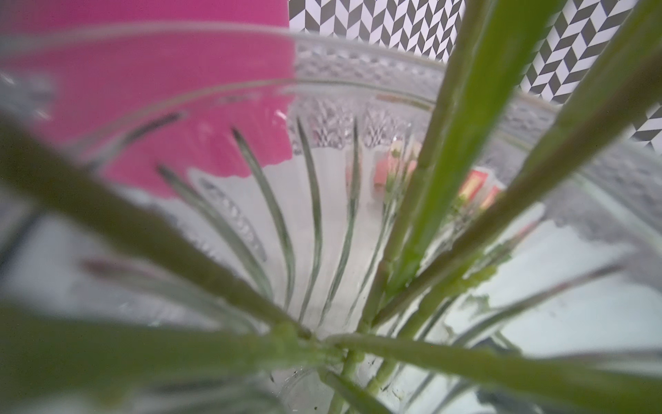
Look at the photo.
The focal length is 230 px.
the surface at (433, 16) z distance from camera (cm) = 46.5
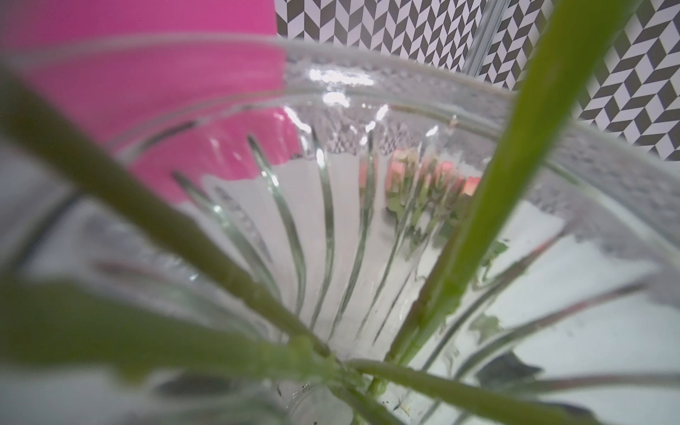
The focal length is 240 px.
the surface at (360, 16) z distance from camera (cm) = 37.4
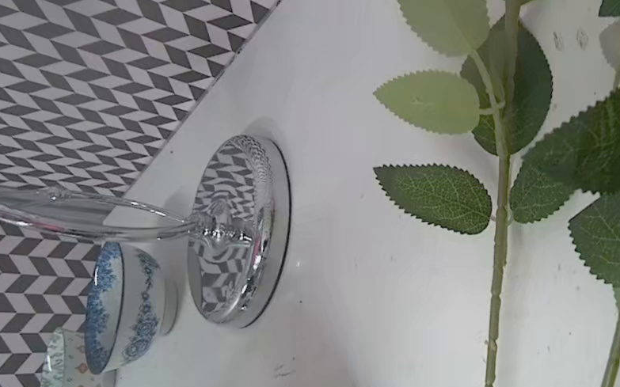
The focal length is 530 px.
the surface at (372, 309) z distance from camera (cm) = 29.5
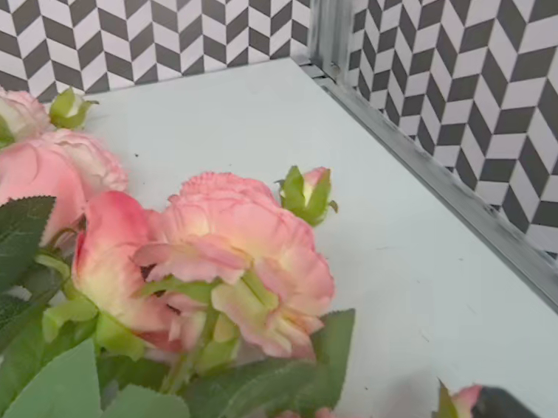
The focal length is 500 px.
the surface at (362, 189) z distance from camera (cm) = 38.6
